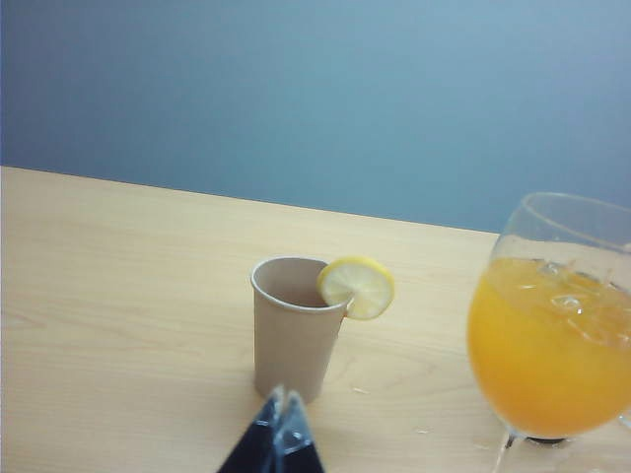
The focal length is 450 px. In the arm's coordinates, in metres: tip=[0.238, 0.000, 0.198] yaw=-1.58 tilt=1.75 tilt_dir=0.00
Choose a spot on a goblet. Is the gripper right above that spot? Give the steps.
Goblet: at (552, 336)
Spot straight below the gripper: below the picture
Gap right in the picture ≈ 0.095 m
Gap up in the picture ≈ 0.068 m
Picture right, in the arm's axes = (cos(yaw), sin(yaw)) = (cos(-1.58), sin(-1.58)) = (-0.009, -1.000)
Picture up, in the arm's axes = (-sin(yaw), cos(yaw)) = (1.000, -0.009)
Move = gap right × picture right + gap up × picture up = 0.095 × (-0.009, -1.000) + 0.068 × (1.000, -0.009) = (0.067, -0.096) m
Goal = tip + move = (0.238, 0.000) + (0.067, -0.096) = (0.305, -0.096) m
Distance to move = √(0.067² + (-0.096)²) = 0.117 m
Lined up (within 0.02 m)? 0.117 ≥ 0.02, so no
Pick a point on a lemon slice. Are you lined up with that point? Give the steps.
Lemon slice: at (357, 286)
Spot straight below the gripper: below the picture
Gap right in the picture ≈ 0.038 m
Gap up in the picture ≈ 0.202 m
Picture right, in the arm's axes = (cos(yaw), sin(yaw)) = (cos(-1.58), sin(-1.58)) = (-0.009, -1.000)
Picture up, in the arm's axes = (-sin(yaw), cos(yaw)) = (1.000, -0.009)
Move = gap right × picture right + gap up × picture up = 0.038 × (-0.009, -1.000) + 0.202 × (1.000, -0.009) = (0.202, -0.040) m
Goal = tip + move = (0.238, 0.000) + (0.202, -0.040) = (0.440, -0.040) m
Distance to move = √(0.202² + (-0.040)²) = 0.206 m
Lined up (within 0.02 m)? 0.206 ≥ 0.02, so no
